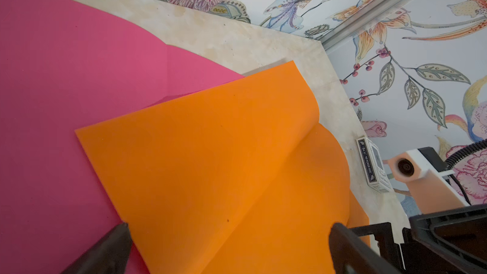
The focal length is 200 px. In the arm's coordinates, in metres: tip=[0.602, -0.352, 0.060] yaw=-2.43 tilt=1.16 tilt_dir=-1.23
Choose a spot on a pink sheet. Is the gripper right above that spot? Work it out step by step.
Pink sheet: pixel (50, 66)
Spot straight below the gripper: (189, 240)
Offset right in the image ≈ -0.093 m
Offset up in the image ≈ 0.073 m
Image right, in the arm's axes = (cos(yaw), sin(yaw)) = (cos(-2.43), sin(-2.43)) = (-0.757, -0.653)
Image up, in the arm's axes = (-sin(yaw), cos(yaw)) = (0.653, -0.757)
Move = offset right × image right + offset up × image up = -0.093 × (-0.757, -0.653) + 0.073 × (0.653, -0.757) = (0.118, 0.005) m
New position = tip + move = (0.602, -0.352) + (0.118, 0.005) = (0.720, -0.347) m
Length of the move = √(0.118² + 0.005²) = 0.118 m
Lined up (within 0.02 m)? 0.118 ≥ 0.02, so no
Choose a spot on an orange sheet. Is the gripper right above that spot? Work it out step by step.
Orange sheet: pixel (222, 168)
Spot straight below the gripper: (189, 240)
Offset right in the image ≈ 0.022 m
Offset up in the image ≈ 0.045 m
Image right, in the arm's axes = (cos(yaw), sin(yaw)) = (cos(-2.43), sin(-2.43)) = (-0.757, -0.653)
Image up, in the arm's axes = (-sin(yaw), cos(yaw)) = (0.653, -0.757)
Move = offset right × image right + offset up × image up = 0.022 × (-0.757, -0.653) + 0.045 × (0.653, -0.757) = (0.013, -0.048) m
New position = tip + move = (0.602, -0.352) + (0.013, -0.048) = (0.615, -0.400) m
Length of the move = √(0.013² + (-0.048)²) = 0.050 m
Lined up (within 0.02 m)? 0.050 ≥ 0.02, so no
